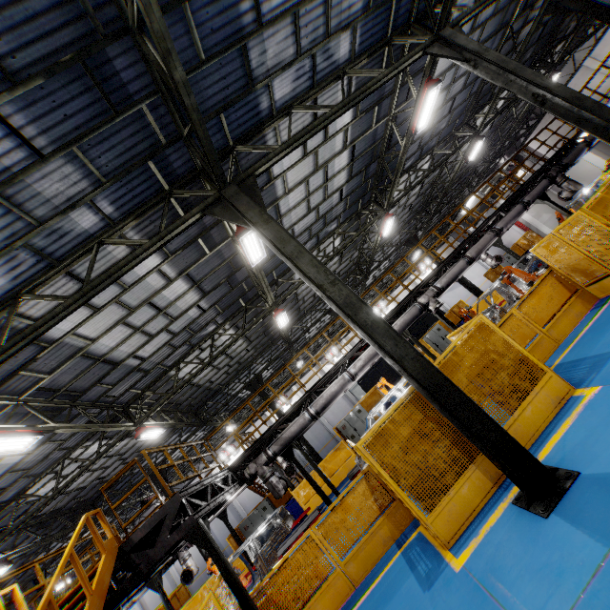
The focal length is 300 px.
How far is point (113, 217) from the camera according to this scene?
677 centimetres

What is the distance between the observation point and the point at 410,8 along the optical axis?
28.1ft

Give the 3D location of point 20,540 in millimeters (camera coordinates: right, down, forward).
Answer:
(-14211, 11783, 15234)

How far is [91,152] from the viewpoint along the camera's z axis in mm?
5594

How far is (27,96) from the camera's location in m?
4.50

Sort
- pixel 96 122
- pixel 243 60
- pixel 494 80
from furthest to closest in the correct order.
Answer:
pixel 494 80, pixel 243 60, pixel 96 122

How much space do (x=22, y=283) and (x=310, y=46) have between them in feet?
27.3

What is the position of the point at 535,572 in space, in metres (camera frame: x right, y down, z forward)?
(2.82, 3.27, 3.73)

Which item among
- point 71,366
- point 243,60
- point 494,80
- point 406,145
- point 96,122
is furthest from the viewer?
point 406,145

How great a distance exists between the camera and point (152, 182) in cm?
682

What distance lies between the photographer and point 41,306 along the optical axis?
7.04 metres

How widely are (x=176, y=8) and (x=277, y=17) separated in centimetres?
219

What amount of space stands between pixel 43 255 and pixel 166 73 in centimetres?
430

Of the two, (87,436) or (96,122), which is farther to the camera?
(87,436)

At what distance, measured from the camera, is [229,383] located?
67.4 ft

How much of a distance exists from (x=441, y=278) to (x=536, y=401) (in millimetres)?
7186

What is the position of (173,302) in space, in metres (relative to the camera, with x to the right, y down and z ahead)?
(-4.43, -0.08, 10.30)

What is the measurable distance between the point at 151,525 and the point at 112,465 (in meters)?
12.7

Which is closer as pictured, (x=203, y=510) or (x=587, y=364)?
(x=587, y=364)

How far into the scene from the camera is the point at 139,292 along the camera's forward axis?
894cm

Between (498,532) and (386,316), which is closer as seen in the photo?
(498,532)

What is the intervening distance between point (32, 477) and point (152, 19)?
1578cm

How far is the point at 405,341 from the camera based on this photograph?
5.39 meters
